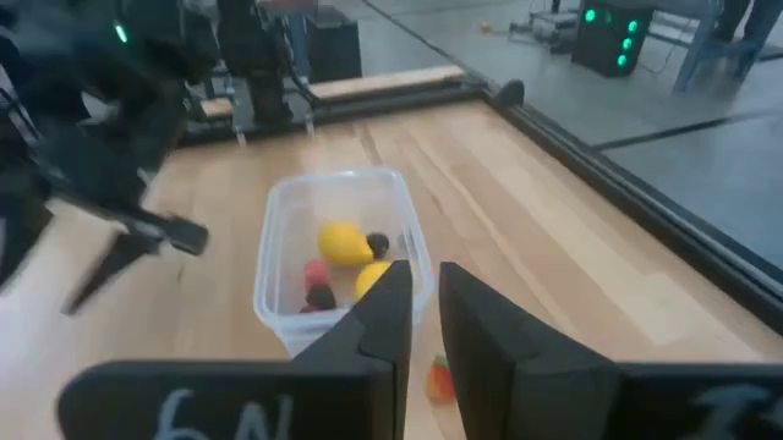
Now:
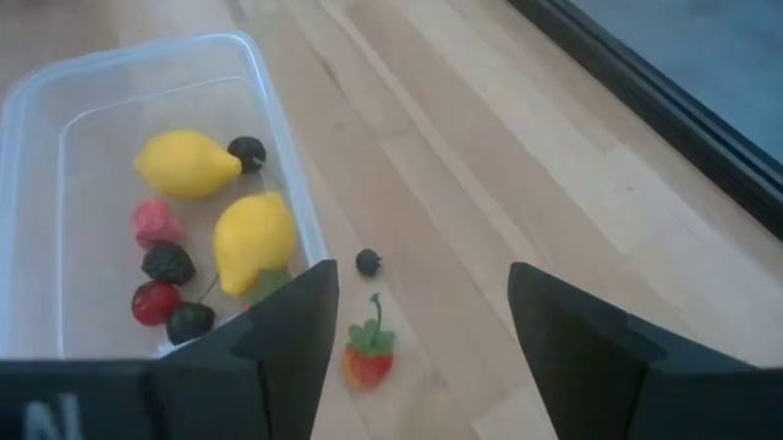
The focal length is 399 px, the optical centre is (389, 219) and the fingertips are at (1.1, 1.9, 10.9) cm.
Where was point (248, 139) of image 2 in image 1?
[380, 234]
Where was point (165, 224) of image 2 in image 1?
[324, 273]
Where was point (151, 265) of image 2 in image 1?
[311, 295]
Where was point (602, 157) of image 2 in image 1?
[642, 278]
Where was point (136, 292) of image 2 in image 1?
[301, 310]
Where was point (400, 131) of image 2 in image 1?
[483, 244]
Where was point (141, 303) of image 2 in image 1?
[304, 313]
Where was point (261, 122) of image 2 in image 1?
[387, 227]
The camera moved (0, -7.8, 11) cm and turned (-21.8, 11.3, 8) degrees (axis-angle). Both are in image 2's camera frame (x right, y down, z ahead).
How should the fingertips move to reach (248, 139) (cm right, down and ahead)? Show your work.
Match in image 1: (380, 234)
Lens distortion: small
Corrected for the turn = (380, 234) rotated by (21.8, -11.3, -8) degrees = (287, 82)
Disparity in y = 82 - 139 = -57 px
Pixels from centre = 82 - 219 = -137 px
Depth = (focal length * move down - pixels from centre * move ahead) / disparity = (399 * (-7.8) - (-137) * 11) / (-57) = (-3112.2 - (-1507)) / (-57) = -1605.2 / (-57) = 28.2 cm
Right of the camera = (x - centre x) * depth / focal length = (248 - 389) * 28.2 / 399 = -10.0 cm
Down from the camera = (y - centre y) * depth / focal length = (139 - 219) * 28.2 / 399 = -5.7 cm
Offset = (right, down, depth) - fingertips = (-10.0, -5.7, 28.2) - (1.1, 1.9, 10.9) = (-11.1, -7.6, 17.3) cm
Would the fingertips close on that exact spot? no
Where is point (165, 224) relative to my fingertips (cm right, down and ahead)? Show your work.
Match in image 1: (324, 273)
Lens distortion: small
Corrected for the turn = (324, 273) rotated by (21.8, -11.3, -8) degrees = (235, 133)
Disparity in y = 133 - 224 = -91 px
Pixels from centre = 133 - 219 = -86 px
Depth = (focal length * move down - pixels from centre * move ahead) / disparity = (399 * (-7.8) - (-86) * 11) / (-91) = (-3112.2 - (-946)) / (-91) = -2166.2 / (-91) = 23.8 cm
Right of the camera = (x - centre x) * depth / focal length = (165 - 389) * 23.8 / 399 = -13.4 cm
Down from the camera = (y - centre y) * depth / focal length = (224 - 219) * 23.8 / 399 = 0.3 cm
Offset = (right, down, depth) - fingertips = (-13.4, 0.3, 23.8) - (1.1, 1.9, 10.9) = (-14.5, -1.6, 12.9) cm
Would the fingertips close on that exact spot? no
